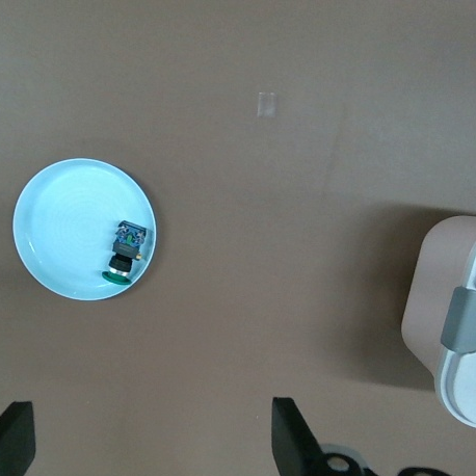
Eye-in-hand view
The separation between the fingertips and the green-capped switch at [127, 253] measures 350 mm.
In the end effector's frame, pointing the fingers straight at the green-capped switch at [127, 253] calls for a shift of 57 mm to the left and 33 mm up.
